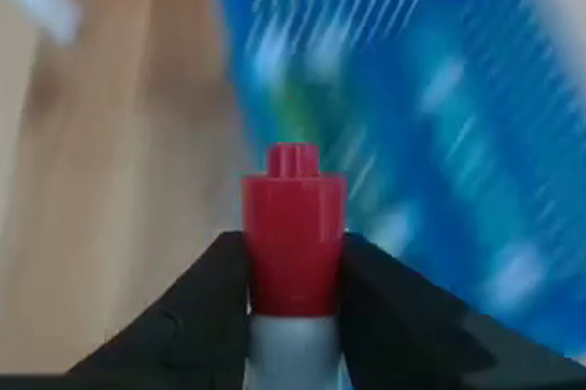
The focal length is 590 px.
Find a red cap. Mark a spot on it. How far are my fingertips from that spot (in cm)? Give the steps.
Where the fingertips would meet: pixel (294, 252), depth ≈ 10.9 cm
Red cap: pixel (292, 214), depth ≈ 9.5 cm
Forward = object depth - fingertip depth = 9.5 - 10.9 = -1.4 cm
Right of the fingertips ≈ -0.2 cm
Down from the fingertips ≈ -0.9 cm
Distance = √(forward² + right² + down²) = √((-1.4)² + (-0.2)² + (-0.9)²) = 1.7 cm
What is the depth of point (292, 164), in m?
0.100
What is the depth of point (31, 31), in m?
0.236
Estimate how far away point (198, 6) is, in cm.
25.3
